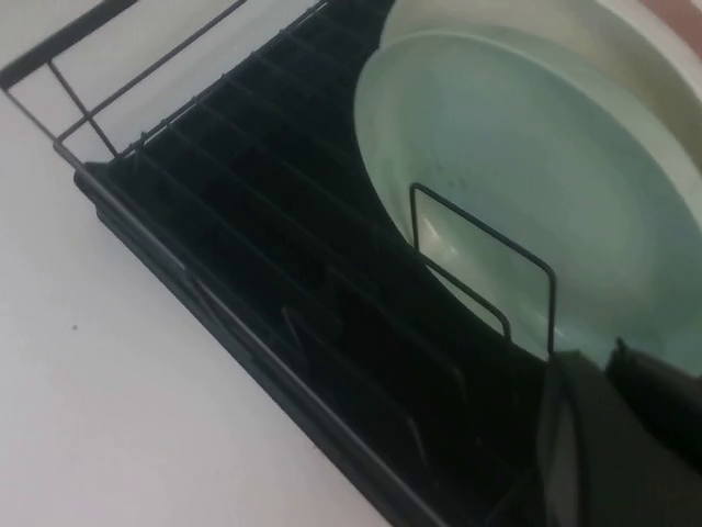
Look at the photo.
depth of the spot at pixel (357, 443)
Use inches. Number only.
12.7

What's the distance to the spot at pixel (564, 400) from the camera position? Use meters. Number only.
0.106

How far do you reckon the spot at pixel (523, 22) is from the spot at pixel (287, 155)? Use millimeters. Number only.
234

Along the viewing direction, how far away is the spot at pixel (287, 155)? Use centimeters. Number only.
44.2

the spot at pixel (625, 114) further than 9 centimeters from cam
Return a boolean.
true

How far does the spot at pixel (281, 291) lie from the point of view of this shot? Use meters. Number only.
0.388

